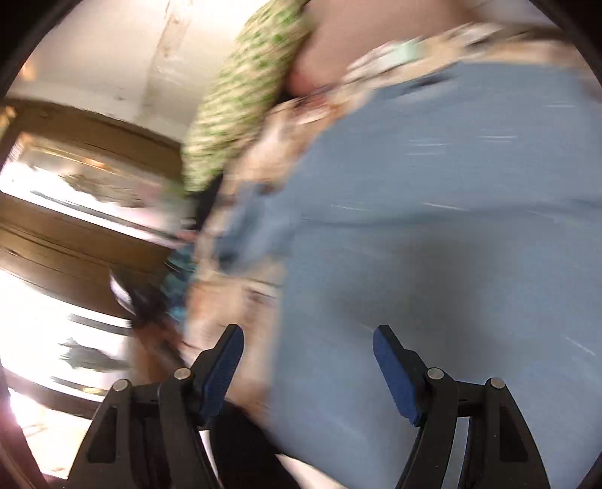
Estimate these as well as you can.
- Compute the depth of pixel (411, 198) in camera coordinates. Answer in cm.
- It's about 15.0 centimetres away.
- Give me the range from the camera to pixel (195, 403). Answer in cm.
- Looks like 5.9 centimetres.
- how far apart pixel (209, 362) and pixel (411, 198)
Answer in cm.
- About 15.9 centimetres apart.
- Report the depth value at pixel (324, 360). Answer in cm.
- Somewhere near 17.7 centimetres.
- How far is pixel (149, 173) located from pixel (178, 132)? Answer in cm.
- That's roughly 30.0 centimetres.
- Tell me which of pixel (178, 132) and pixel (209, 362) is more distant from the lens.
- It would be pixel (178, 132).
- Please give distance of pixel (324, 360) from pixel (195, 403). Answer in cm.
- I get 13.4 centimetres.
